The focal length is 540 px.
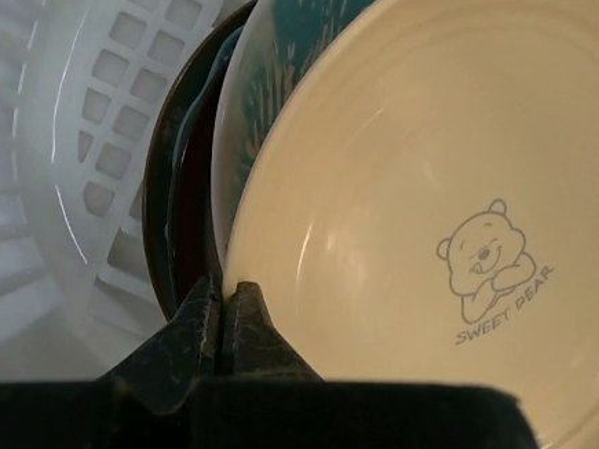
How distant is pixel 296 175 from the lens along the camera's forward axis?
0.158 m

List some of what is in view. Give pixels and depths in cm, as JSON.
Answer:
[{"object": "orange-yellow plate", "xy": [482, 201], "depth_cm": 18.8}, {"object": "teal-and-red plate", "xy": [303, 21], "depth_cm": 18.8}]

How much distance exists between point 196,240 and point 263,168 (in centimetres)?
5.9

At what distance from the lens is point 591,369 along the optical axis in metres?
0.218

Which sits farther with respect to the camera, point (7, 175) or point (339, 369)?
point (7, 175)

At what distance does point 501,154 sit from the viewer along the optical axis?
0.187 meters

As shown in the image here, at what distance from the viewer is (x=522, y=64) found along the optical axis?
0.181 meters

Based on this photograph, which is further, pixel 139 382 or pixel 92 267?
pixel 92 267

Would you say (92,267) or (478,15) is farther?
(92,267)

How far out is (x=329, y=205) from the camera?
169mm

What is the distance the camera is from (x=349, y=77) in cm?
15.7

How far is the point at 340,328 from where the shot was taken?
0.174m

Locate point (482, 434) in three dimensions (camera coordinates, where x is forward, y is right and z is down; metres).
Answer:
(0.033, 0.011, 0.013)

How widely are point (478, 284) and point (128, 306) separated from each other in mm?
168

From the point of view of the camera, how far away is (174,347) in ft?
0.306

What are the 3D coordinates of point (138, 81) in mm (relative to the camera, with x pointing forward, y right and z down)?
(280, -85, -75)

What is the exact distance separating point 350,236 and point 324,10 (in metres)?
0.081

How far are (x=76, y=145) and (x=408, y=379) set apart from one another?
0.200 meters
